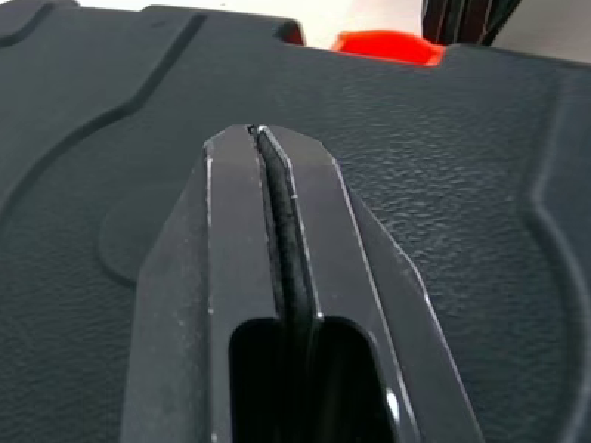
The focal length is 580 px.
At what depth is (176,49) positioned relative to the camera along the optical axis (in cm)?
15.3

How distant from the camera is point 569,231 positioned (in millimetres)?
109

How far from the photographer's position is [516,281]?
0.344ft

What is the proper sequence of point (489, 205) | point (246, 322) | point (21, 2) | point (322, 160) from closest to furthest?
1. point (246, 322)
2. point (322, 160)
3. point (489, 205)
4. point (21, 2)

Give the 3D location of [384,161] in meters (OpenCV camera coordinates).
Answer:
(0.018, -0.012, 0.121)

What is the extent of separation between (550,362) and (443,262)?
2.2cm

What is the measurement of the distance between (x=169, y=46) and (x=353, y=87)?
5.4cm

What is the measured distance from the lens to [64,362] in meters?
0.099

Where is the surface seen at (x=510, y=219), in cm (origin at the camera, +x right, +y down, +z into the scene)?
(3.8, -0.1, 10.9)

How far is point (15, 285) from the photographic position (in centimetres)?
11.1

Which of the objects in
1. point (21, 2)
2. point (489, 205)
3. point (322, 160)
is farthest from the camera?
point (21, 2)

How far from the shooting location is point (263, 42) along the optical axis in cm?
15.0

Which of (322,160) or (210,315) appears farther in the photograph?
(322,160)

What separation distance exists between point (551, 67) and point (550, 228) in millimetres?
45

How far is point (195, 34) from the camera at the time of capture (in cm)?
15.6

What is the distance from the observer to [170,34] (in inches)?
6.14

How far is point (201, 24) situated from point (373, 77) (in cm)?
5.5

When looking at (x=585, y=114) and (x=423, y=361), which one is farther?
(x=585, y=114)

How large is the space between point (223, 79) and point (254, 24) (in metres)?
0.022

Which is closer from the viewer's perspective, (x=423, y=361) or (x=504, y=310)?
(x=423, y=361)

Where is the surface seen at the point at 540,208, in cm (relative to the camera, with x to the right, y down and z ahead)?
(4.4, -0.3, 11.1)

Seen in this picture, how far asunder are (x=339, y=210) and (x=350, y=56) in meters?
0.079

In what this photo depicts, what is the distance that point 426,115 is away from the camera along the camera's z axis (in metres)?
0.126
